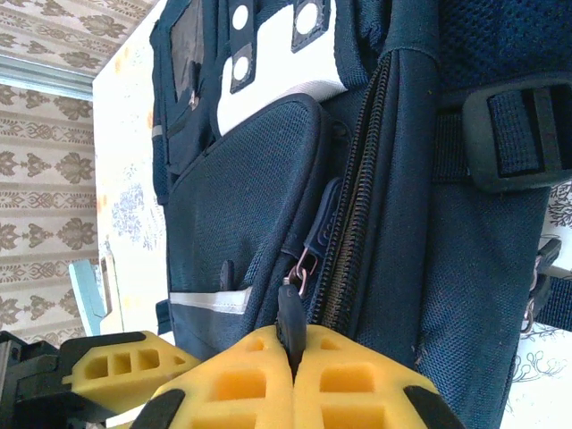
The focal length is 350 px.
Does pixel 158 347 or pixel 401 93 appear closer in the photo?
pixel 401 93

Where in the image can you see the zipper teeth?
(357, 188)

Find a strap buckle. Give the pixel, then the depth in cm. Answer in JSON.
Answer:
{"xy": [514, 134], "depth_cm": 11.4}

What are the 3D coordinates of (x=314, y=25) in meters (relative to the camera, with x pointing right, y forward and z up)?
(0.012, 0.161, 0.088)

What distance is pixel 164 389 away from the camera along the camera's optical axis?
0.063m

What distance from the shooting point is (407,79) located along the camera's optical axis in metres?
0.120

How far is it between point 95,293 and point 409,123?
0.624m

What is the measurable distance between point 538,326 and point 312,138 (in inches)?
5.85

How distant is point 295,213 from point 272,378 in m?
0.083

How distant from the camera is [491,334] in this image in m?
0.125

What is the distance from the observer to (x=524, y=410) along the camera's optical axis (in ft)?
0.585

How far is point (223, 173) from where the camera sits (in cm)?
19.5

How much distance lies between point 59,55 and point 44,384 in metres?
0.713

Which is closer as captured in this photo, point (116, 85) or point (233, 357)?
point (233, 357)

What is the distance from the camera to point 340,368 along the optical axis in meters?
0.071

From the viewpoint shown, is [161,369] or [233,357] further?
[161,369]

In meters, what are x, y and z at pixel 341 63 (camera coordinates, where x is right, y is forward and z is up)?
(0.022, 0.147, 0.064)

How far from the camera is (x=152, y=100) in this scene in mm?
496

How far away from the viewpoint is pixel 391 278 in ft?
0.382
